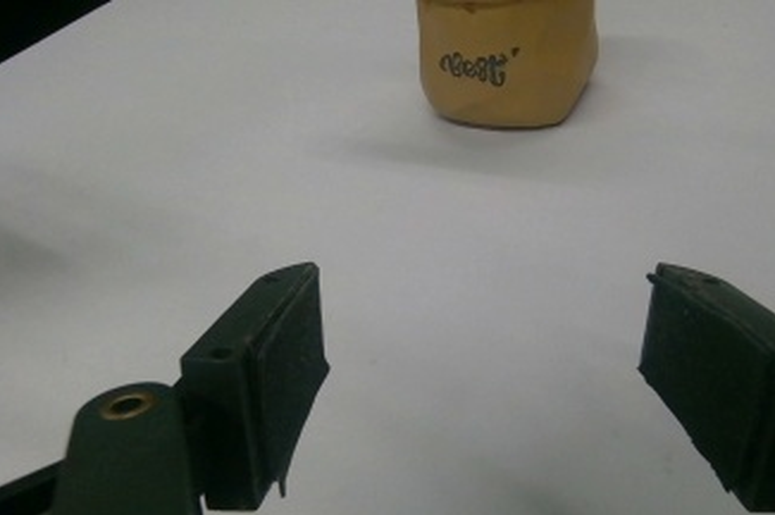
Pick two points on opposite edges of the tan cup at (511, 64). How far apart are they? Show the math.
Real span ≈ 7.8 cm
Opposite edges: (420, 64), (594, 64)
Span in pixels = 594 − 420 = 174 px
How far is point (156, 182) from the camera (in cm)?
28.2
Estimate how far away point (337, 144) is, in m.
0.27
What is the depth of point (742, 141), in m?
0.20
